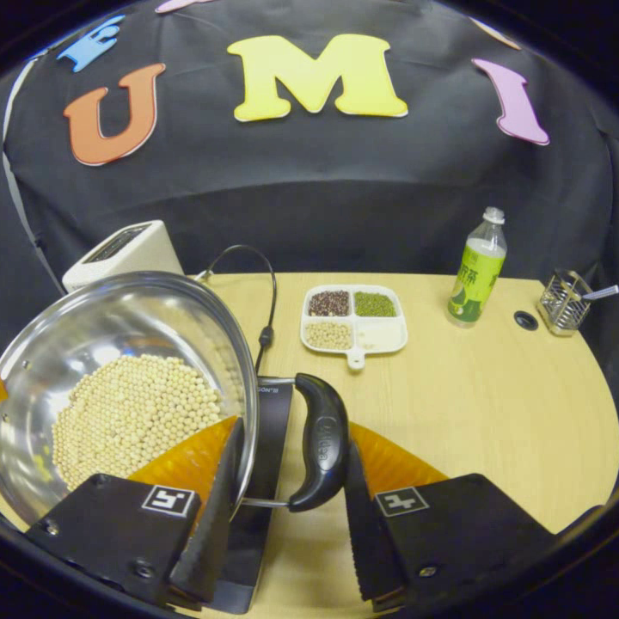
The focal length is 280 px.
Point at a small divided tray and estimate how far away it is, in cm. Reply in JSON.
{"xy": [380, 334], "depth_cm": 38.9}
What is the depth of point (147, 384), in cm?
22.2
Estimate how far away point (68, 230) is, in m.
0.556
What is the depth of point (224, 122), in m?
0.433
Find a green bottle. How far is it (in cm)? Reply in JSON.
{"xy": [487, 248], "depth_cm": 29.7}
